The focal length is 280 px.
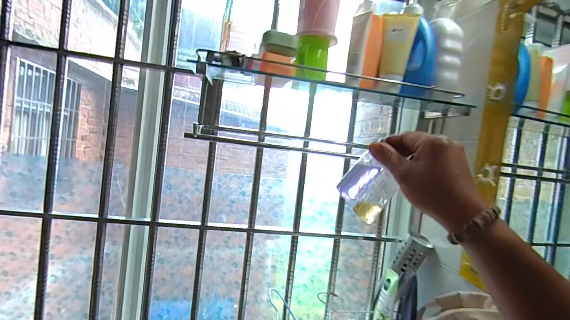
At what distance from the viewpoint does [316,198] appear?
2.589 ft

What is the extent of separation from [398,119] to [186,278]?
75.0cm

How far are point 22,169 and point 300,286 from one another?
767 mm

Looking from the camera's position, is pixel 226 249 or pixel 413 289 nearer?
pixel 413 289

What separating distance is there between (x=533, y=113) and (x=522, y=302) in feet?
2.02

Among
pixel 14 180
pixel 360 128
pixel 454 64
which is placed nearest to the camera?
pixel 454 64

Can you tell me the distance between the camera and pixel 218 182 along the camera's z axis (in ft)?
2.42

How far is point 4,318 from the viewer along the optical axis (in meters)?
0.66

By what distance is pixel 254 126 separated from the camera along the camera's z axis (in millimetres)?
753

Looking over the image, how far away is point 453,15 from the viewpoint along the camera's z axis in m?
0.71

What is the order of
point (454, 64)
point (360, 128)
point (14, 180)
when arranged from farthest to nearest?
1. point (360, 128)
2. point (14, 180)
3. point (454, 64)

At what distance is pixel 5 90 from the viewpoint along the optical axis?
591mm

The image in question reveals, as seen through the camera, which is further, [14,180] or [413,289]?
[14,180]

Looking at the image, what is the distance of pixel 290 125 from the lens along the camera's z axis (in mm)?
844

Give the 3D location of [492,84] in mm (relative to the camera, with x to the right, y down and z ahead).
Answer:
(424, -155, 563)

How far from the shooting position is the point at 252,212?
65.8 cm

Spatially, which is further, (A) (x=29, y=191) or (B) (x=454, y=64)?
(A) (x=29, y=191)

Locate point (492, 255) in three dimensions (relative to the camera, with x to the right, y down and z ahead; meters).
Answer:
(0.169, 0.078, 0.225)

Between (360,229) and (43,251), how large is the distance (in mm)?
769

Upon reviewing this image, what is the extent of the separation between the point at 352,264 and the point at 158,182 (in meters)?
0.58

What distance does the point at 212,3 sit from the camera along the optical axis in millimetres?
721

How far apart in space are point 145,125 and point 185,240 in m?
0.32

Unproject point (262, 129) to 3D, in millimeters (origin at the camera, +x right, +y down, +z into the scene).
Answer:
(-54, -74, 660)
